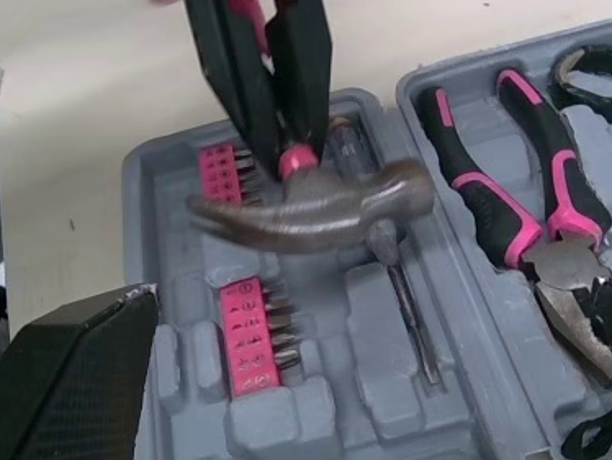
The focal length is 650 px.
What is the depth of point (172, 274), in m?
0.256
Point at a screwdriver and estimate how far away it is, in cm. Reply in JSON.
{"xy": [352, 156], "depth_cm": 27.2}
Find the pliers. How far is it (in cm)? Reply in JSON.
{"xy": [563, 267], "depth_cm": 22.4}
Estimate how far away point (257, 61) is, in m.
0.196
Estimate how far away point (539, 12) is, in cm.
33.4
